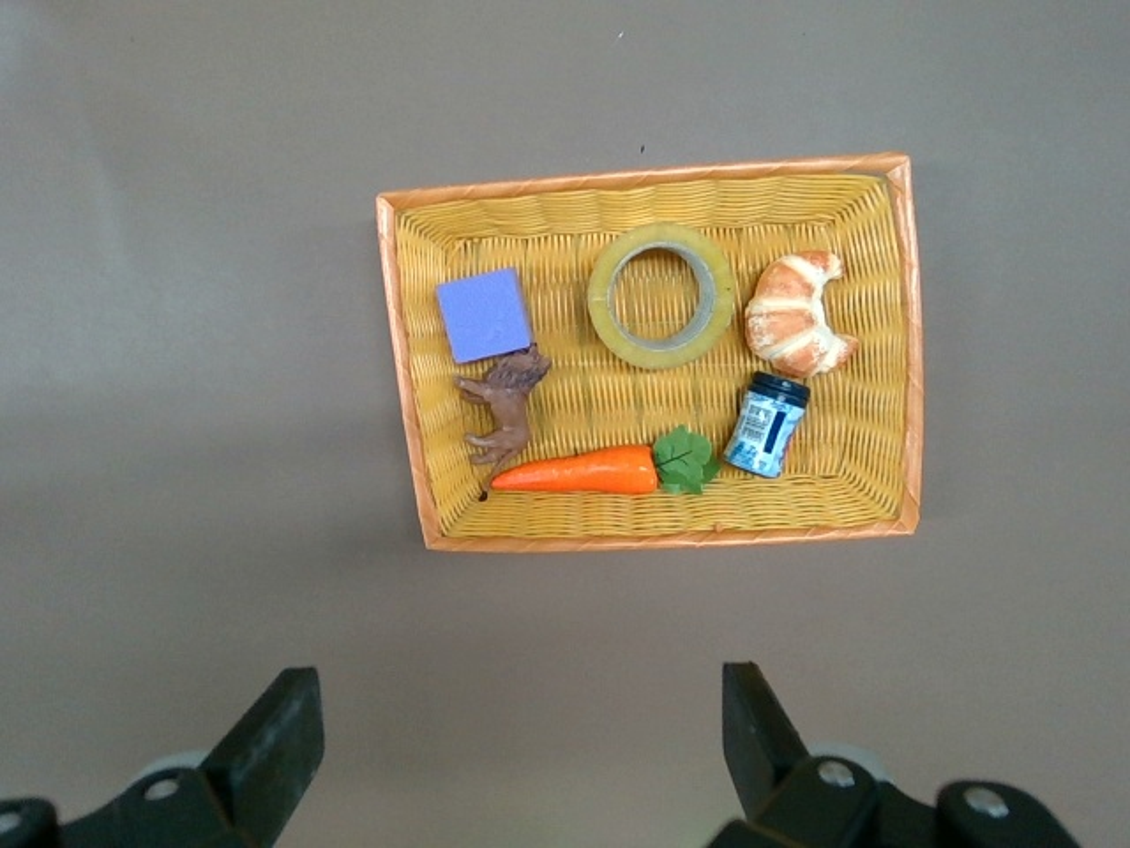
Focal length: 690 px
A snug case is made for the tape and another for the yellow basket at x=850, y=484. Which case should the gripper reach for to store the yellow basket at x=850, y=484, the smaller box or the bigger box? the bigger box
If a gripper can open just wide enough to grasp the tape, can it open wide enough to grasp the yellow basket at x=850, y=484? no
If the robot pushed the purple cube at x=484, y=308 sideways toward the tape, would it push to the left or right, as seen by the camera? right
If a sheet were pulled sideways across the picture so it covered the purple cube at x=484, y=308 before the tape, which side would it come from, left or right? left
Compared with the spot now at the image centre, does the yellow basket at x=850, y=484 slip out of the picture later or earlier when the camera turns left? earlier
